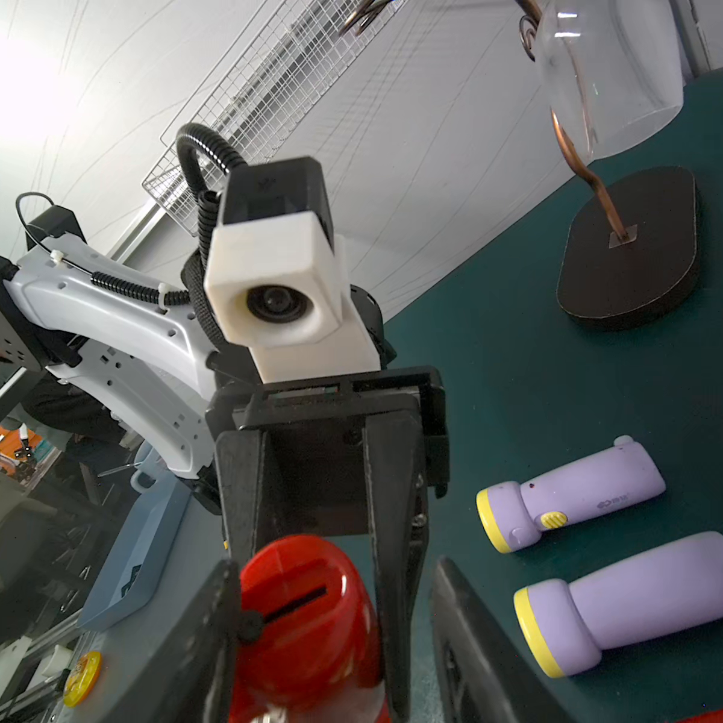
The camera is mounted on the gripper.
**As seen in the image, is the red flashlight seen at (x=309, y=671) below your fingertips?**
Yes.

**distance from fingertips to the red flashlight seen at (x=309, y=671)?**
Distance is 0.7 in.

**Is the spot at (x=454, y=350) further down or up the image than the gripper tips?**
In the image, the spot at (x=454, y=350) appears further up.

